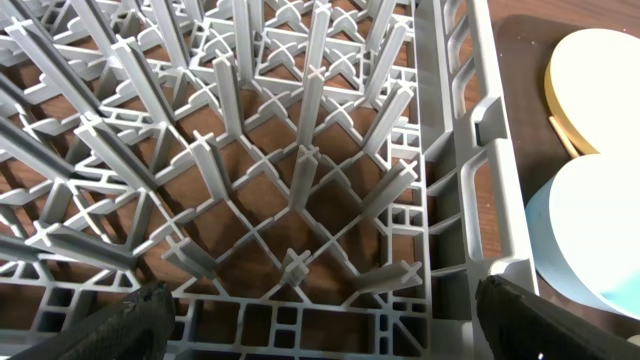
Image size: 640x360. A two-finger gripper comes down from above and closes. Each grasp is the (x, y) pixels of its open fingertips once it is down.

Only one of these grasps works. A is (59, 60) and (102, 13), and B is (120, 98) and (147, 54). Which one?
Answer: B

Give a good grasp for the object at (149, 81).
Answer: [[126, 90], [155, 65]]

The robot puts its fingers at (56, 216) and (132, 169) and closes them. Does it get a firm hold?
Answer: No

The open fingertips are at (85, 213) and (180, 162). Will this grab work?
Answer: No

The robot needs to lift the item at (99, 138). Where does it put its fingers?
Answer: [[68, 181], [159, 130]]

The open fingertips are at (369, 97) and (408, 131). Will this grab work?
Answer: Yes

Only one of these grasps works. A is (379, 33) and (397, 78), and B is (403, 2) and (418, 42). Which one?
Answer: A

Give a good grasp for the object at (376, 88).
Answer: [[375, 43], [396, 68]]

